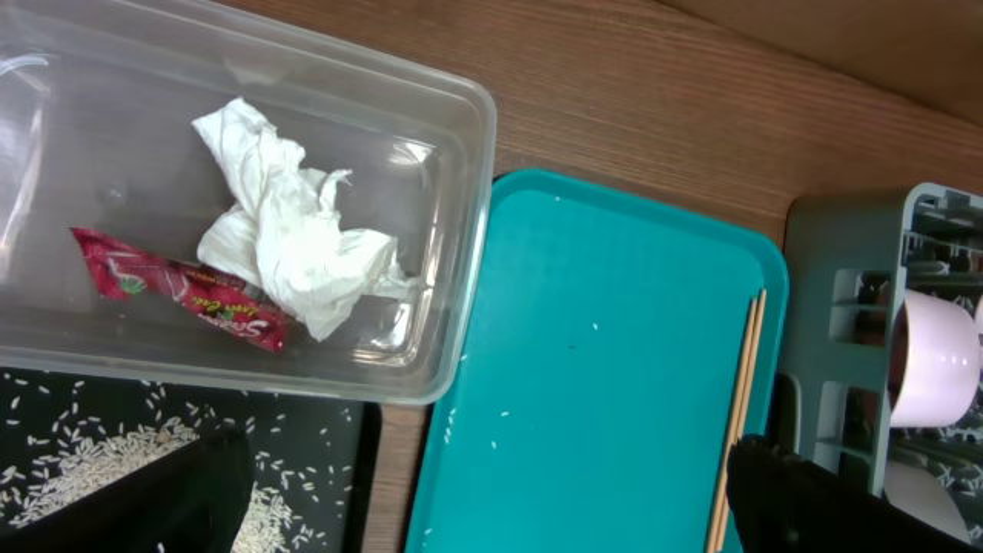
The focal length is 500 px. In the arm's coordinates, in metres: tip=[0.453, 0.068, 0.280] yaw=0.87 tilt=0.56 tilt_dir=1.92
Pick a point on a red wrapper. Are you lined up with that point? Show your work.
Red wrapper: at (183, 284)
Where the gripper would land: (378, 332)
Offset right in the image ≈ -0.117 m
Offset up in the image ≈ 0.033 m
Image right, in the arm's axes = (cos(yaw), sin(yaw)) = (cos(0.87), sin(0.87)) = (0.645, 0.764)
Image up, in the arm's axes = (-sin(yaw), cos(yaw)) = (-0.764, 0.645)
Move = offset right × image right + offset up × image up = -0.117 × (0.645, 0.764) + 0.033 × (-0.764, 0.645) = (-0.101, -0.068) m
New position = tip + move = (0.453, 0.068) + (-0.101, -0.068) = (0.352, 0.000) m
Distance to move = √((-0.101)² + (-0.068)²) = 0.122 m
Lined up (within 0.02 m)? 0.122 ≥ 0.02, so no
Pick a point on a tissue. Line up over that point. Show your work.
Tissue: at (292, 231)
Where the gripper would land: (378, 332)
Offset right in the image ≈ -0.055 m
Offset up in the image ≈ 0.067 m
Image right, in the arm's axes = (cos(yaw), sin(yaw)) = (cos(0.87), sin(0.87)) = (0.645, 0.764)
Image up, in the arm's axes = (-sin(yaw), cos(yaw)) = (-0.764, 0.645)
Move = offset right × image right + offset up × image up = -0.055 × (0.645, 0.764) + 0.067 × (-0.764, 0.645) = (-0.087, 0.001) m
New position = tip + move = (0.453, 0.068) + (-0.087, 0.001) = (0.366, 0.069) m
Distance to move = √((-0.087)² + 0.001²) = 0.087 m
Already lined up (within 0.02 m)? 0.087 ≥ 0.02, so no
